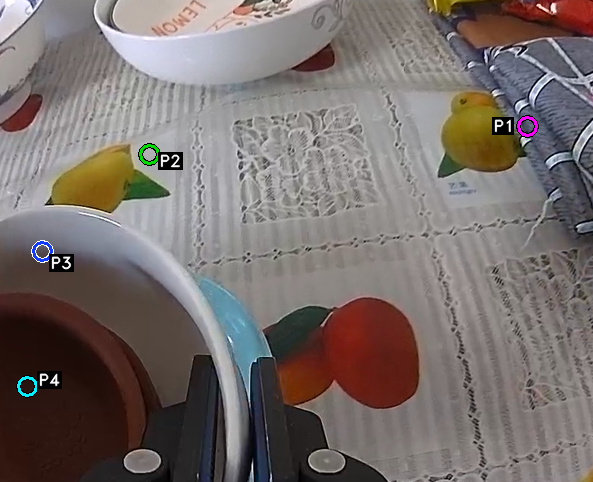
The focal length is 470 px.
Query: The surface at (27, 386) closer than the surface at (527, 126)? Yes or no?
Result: Yes.
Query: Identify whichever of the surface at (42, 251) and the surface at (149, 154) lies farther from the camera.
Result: surface at (149, 154)
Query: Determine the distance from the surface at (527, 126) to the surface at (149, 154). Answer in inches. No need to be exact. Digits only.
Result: 9
